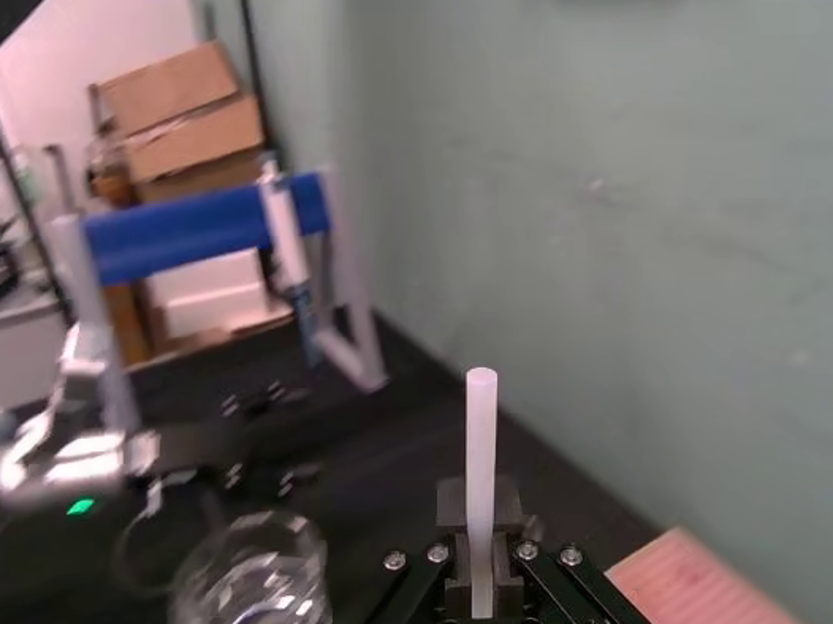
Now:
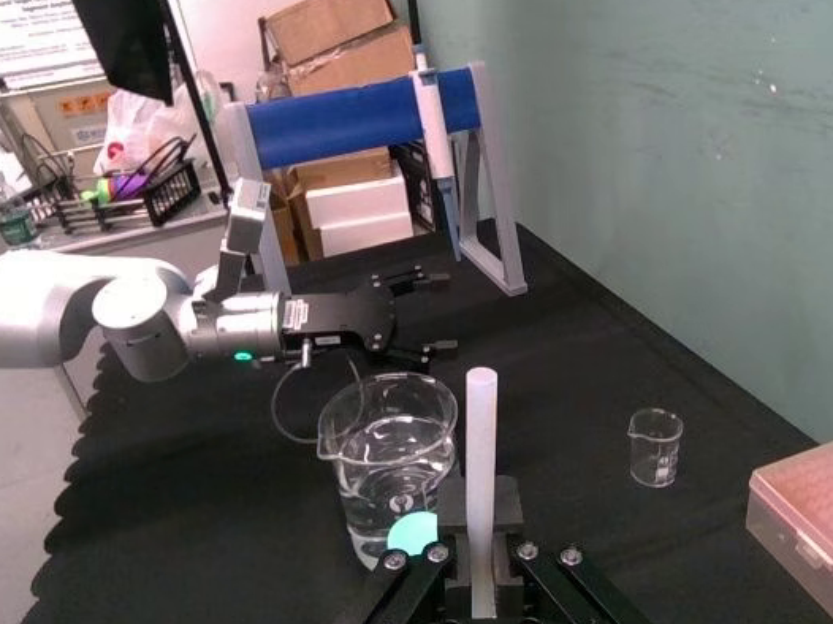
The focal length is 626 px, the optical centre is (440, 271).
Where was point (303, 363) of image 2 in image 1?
[152, 507]
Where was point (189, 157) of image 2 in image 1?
[6, 241]
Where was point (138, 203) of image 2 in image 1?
out of view
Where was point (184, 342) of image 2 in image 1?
[3, 502]
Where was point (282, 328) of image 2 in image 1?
[128, 470]
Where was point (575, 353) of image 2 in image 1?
[436, 452]
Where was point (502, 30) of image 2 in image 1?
[349, 110]
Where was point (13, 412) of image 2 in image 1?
out of view
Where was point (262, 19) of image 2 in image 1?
[92, 86]
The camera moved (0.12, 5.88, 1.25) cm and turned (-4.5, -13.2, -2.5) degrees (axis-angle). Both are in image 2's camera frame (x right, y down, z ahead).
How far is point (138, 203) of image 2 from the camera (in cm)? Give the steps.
Same point in image 1: out of view, so can't triangulate
Depth by eye ≈ 133.3 cm
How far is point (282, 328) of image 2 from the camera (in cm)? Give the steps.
Same point in image 1: (128, 470)
Lens distortion: small
Without the rotation = (128, 470) rotated by (4.5, 13.2, 2.5) degrees = (290, 394)
Parallax in y = 394 − 328 = 66 px
Pixels from centre = 394 − 271 = 123 px
Depth = (focal length × move down − pixels from centre × move ahead) ÷ parallax = (626 × 5.88 − 123 × 1.25) ÷ 66 = (3680.88 − 153.75) ÷ 66 = 3527.13 ÷ 66 = 53.4 cm
